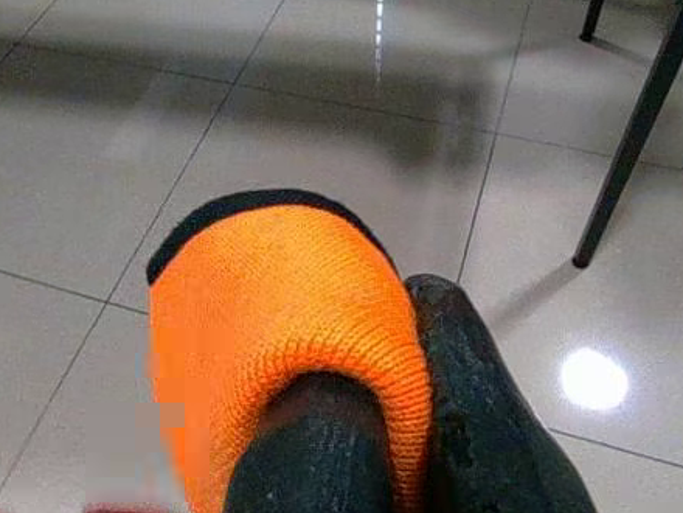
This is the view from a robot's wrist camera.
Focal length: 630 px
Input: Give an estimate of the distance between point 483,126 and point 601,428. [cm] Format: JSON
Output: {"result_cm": 52.8}
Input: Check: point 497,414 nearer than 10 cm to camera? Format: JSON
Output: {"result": true}
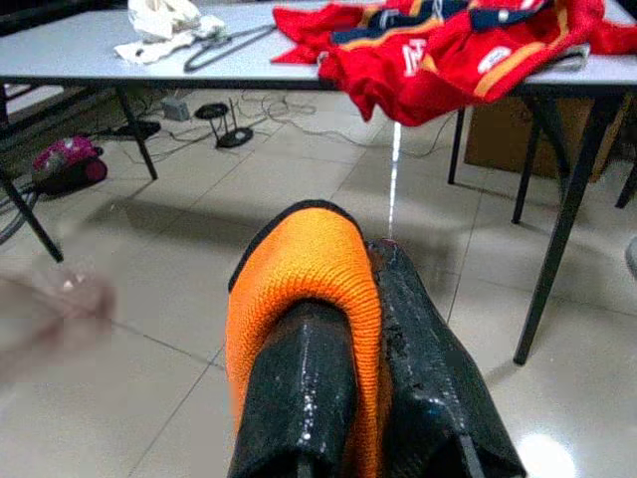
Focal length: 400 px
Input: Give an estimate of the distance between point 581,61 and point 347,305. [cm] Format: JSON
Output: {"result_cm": 65.1}
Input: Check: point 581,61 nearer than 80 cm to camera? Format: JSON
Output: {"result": true}
